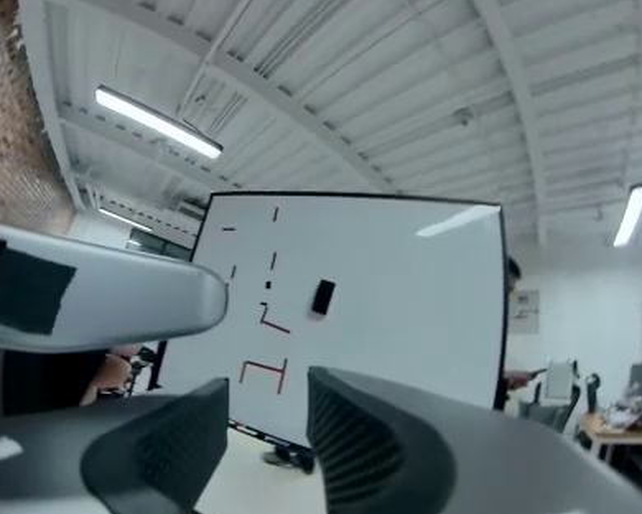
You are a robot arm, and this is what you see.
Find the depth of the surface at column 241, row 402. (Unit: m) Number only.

0.76

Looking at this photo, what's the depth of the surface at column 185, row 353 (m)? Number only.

0.84

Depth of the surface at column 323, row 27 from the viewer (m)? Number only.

1.25

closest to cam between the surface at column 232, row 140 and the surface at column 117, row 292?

surface at column 117, row 292

